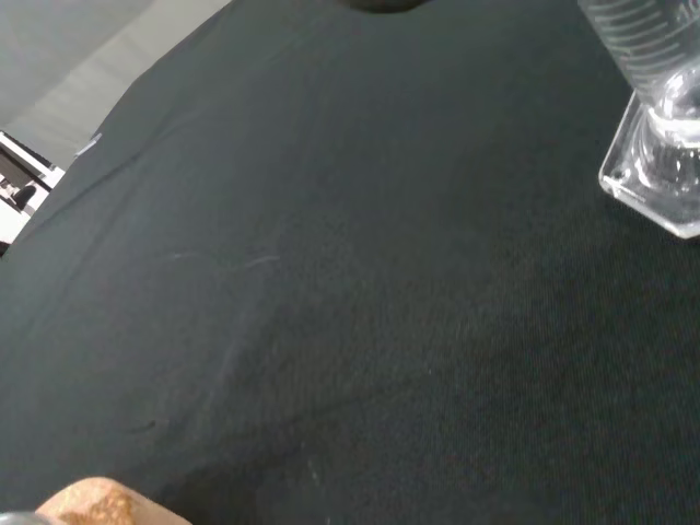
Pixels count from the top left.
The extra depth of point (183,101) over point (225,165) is 8.0 inches.
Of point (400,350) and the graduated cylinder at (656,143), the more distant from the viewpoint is point (400,350).
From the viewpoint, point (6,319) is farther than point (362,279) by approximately 11.3 inches.
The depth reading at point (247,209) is 13.3 inches.
